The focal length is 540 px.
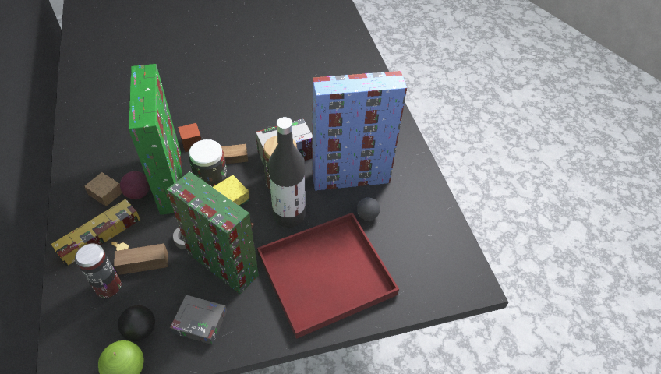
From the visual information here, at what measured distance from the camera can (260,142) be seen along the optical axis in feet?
4.297

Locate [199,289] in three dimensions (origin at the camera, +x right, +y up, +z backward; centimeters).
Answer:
(-27.9, -21.8, -114.1)

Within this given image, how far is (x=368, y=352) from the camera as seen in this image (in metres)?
1.956

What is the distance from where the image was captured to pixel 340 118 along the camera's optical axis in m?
1.138

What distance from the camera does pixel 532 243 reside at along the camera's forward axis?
227.6 cm

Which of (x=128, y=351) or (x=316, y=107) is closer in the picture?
(x=128, y=351)

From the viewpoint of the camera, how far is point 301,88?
1.554m

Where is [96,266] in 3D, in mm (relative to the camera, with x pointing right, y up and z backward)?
(-449, -152, -1029)

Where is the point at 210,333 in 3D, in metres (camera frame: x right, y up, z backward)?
(-0.234, -0.288, -1.050)

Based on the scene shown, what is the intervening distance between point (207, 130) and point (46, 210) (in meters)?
0.595

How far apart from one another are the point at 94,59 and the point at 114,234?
2.186ft

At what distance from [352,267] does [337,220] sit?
0.118 meters

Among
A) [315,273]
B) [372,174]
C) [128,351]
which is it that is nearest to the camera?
[128,351]

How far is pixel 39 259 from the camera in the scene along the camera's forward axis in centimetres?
148.0

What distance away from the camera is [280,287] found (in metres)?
1.146

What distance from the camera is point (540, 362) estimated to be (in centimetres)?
195.0

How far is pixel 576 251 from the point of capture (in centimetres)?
225.8

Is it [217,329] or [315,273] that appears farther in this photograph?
[315,273]

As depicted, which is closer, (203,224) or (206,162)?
(203,224)

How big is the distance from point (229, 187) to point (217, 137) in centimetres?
21.1

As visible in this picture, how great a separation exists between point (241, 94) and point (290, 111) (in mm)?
158

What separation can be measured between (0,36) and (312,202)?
1019mm

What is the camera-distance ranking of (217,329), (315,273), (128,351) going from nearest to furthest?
1. (128,351)
2. (217,329)
3. (315,273)
